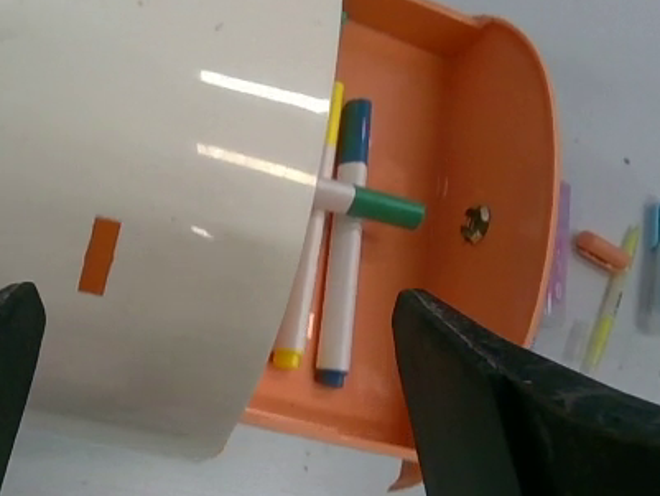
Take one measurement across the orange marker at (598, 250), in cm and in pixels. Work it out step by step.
Actual span ≈ 4.7 cm
Opposite edges: (575, 235), (624, 266)
Span in the image = √((624 − 575)² + (266 − 235)²) = 58 px
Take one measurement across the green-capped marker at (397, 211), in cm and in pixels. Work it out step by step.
Actual span ≈ 3.1 cm
Opposite edges: (352, 200), (424, 218)
Span in the image = √((424 − 352)² + (218 − 200)²) = 74 px
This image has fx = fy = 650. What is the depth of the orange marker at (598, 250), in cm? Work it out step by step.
Distance from the camera = focal length × actual span / span in the image = 650 × 4.7 / 58 = 52.7 cm
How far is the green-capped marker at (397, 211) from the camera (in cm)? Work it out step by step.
Distance from the camera = focal length × actual span / span in the image = 650 × 3.1 / 74 = 27.2 cm
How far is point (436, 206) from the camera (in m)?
0.288
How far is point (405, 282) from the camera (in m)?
0.279
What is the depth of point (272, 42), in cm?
19.8
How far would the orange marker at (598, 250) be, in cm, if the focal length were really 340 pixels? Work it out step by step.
Distance from the camera = focal length × actual span / span in the image = 340 × 4.7 / 58 = 27.6 cm
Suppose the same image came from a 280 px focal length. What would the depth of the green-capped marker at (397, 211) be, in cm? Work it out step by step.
Distance from the camera = focal length × actual span / span in the image = 280 × 3.1 / 74 = 11.7 cm
